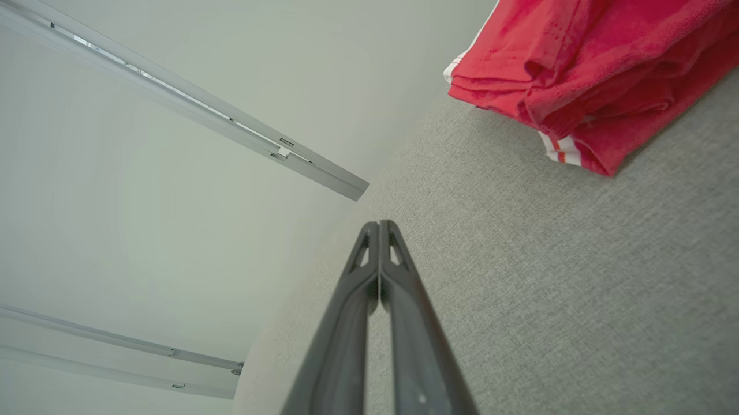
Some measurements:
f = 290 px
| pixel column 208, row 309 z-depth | 106.3 centimeters |
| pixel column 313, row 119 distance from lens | 68.4 centimeters |
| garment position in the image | column 594, row 75 |
